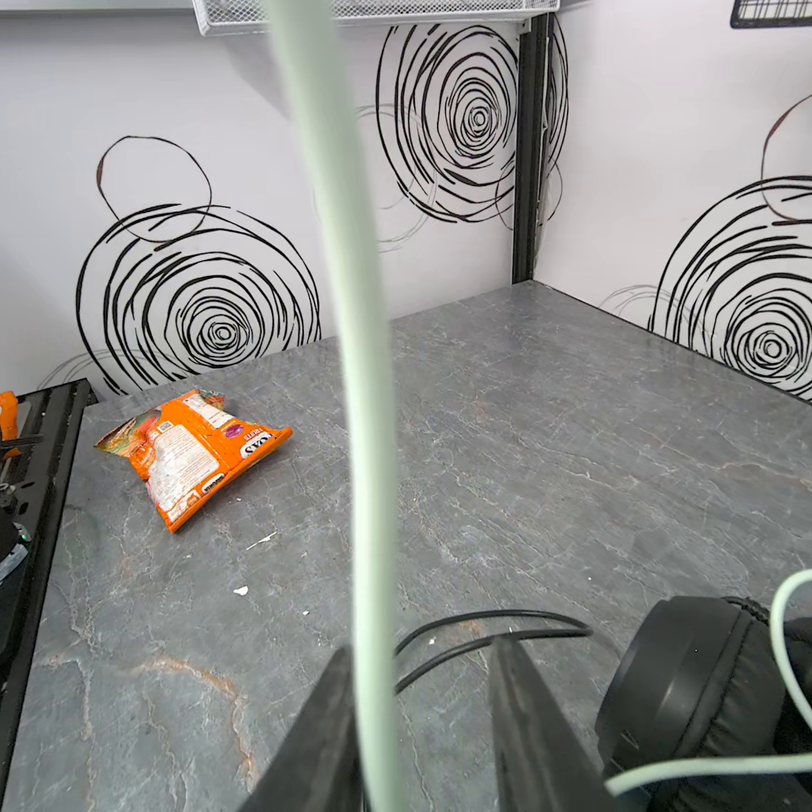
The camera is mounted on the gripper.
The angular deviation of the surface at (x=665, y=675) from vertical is 60 deg.
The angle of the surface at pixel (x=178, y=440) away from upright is 70 deg.
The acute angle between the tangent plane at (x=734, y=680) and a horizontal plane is 9 deg.
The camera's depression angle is 33 deg.
